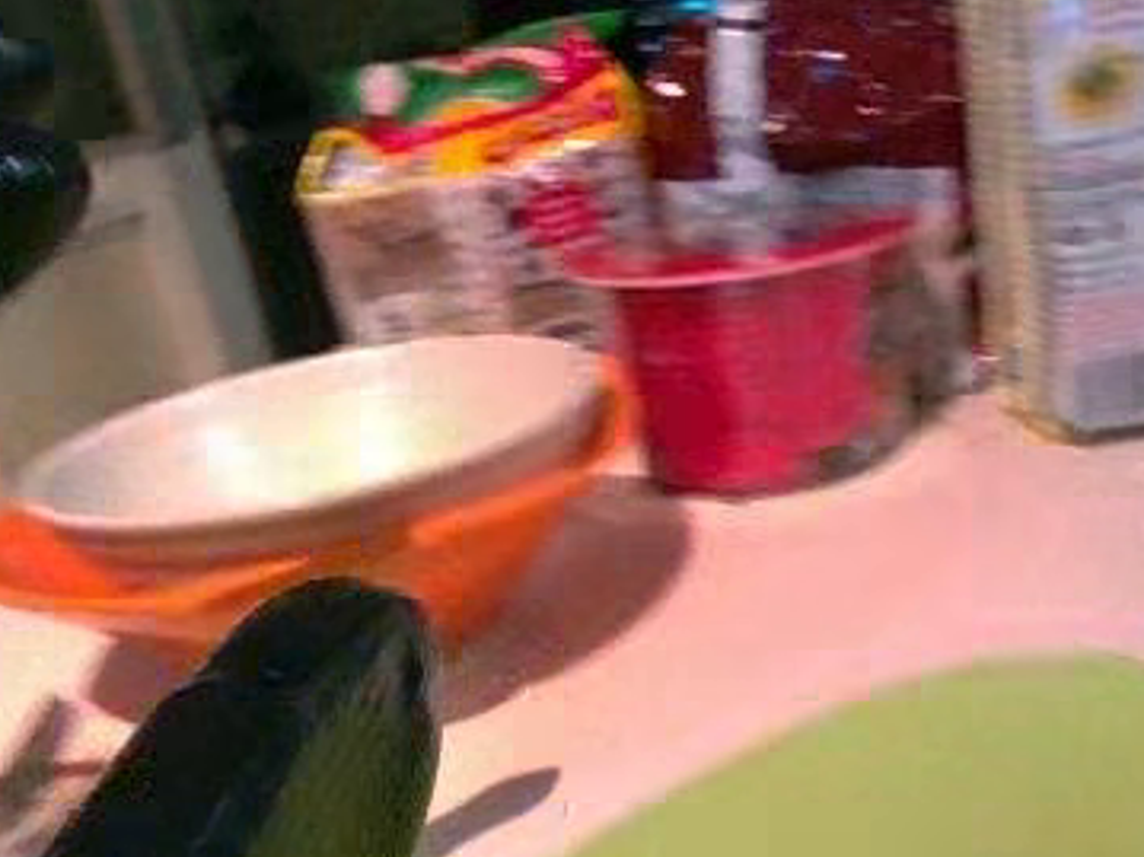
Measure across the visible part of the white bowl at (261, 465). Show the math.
Actual size ≈ 14.5 cm
Edge pixels: (44, 520), (600, 381)
Size in pixels = √((600 − 44)² + (520 − 381)²) = 573 px
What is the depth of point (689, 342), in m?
0.432
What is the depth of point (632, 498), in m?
0.471
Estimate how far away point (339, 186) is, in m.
0.534
